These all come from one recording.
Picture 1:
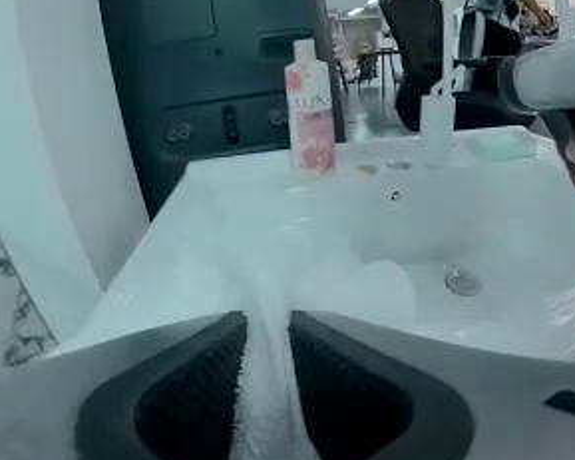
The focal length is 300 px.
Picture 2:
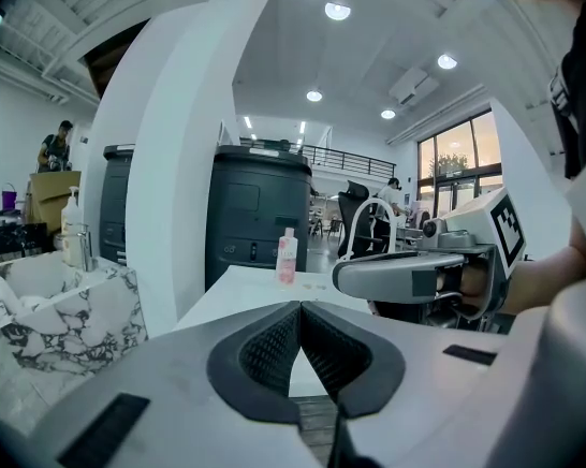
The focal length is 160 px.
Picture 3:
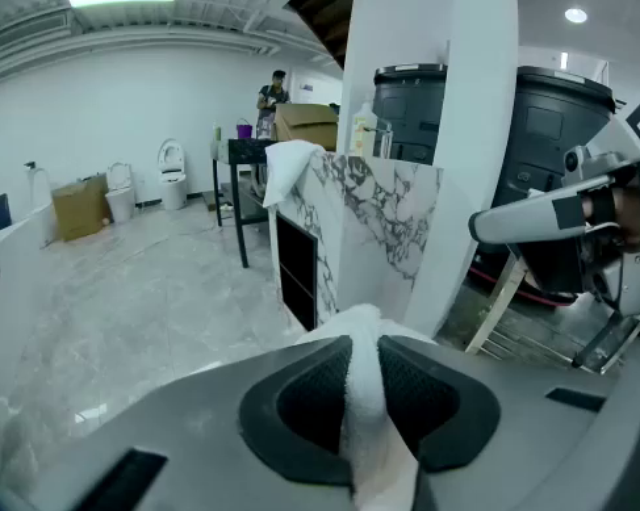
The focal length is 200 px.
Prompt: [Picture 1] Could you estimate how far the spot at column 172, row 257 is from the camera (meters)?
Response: 0.303

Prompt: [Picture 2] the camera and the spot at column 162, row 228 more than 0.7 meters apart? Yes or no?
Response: No.

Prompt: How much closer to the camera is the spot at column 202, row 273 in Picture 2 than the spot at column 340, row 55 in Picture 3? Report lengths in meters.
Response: 1.335

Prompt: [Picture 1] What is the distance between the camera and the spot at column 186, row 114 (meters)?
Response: 0.585

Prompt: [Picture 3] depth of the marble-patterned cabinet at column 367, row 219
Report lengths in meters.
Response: 0.448

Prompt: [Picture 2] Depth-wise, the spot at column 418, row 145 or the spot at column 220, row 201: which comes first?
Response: spot at column 220, row 201

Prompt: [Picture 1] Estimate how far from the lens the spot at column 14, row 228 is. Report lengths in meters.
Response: 0.367

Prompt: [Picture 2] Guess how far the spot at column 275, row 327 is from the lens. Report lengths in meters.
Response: 0.083

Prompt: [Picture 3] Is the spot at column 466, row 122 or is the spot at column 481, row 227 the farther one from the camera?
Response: spot at column 466, row 122

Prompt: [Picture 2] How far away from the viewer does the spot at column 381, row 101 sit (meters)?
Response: 4.150

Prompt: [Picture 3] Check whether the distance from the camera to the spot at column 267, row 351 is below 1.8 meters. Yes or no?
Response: Yes.

